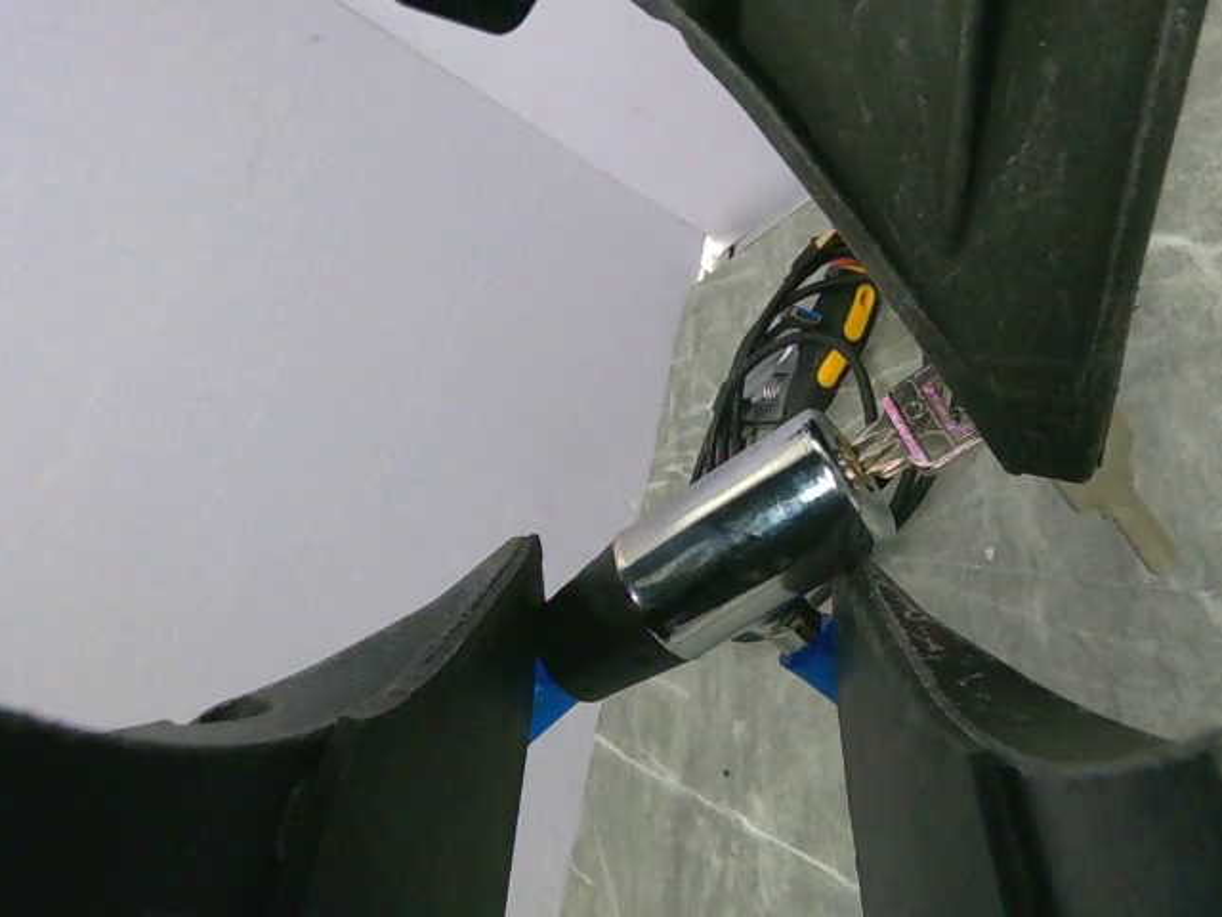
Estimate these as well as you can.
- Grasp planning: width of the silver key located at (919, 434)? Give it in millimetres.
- 17 millimetres
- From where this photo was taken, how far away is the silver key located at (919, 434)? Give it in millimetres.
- 128 millimetres
